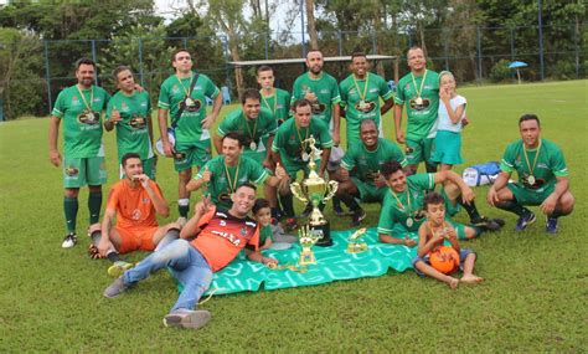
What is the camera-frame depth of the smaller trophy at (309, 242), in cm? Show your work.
Edge pixels: (307, 224), (306, 266)
Physical span across the line of sight ≈ 35.3 cm
Span in the image = √((307 - 306)² + (266 - 224)²) = 42 px
Focal length ≈ 590 px
Depth = focal length × physical span / span in the image = 590 × 35.3 / 42 = 495.9 cm
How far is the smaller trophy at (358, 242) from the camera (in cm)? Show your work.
Edge pixels: (357, 229), (357, 253)
Physical span across the line of sight ≈ 21.6 cm
Span in the image = 253 - 229 = 24 px
Depth = focal length × physical span / span in the image = 590 × 21.6 / 24 = 531.0 cm
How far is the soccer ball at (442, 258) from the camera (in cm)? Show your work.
Edge pixels: (428, 260), (460, 260)
Physical span across the line of sight ≈ 25.2 cm
Span in the image = 460 - 428 = 32 px
Depth = focal length × physical span / span in the image = 590 × 25.2 / 32 = 464.6 cm
